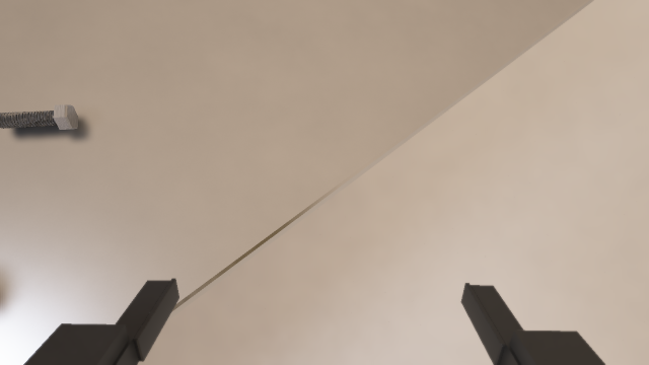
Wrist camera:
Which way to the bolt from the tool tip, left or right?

Left, I think.

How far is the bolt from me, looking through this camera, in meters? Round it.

Estimated at 0.21 metres.

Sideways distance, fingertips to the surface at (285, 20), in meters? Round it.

It's 0.03 metres left.

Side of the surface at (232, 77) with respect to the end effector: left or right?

I'd say left.

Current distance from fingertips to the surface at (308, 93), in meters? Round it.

Estimated at 0.18 metres.

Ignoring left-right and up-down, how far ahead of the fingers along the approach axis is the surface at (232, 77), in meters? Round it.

Something like 0.17 metres.

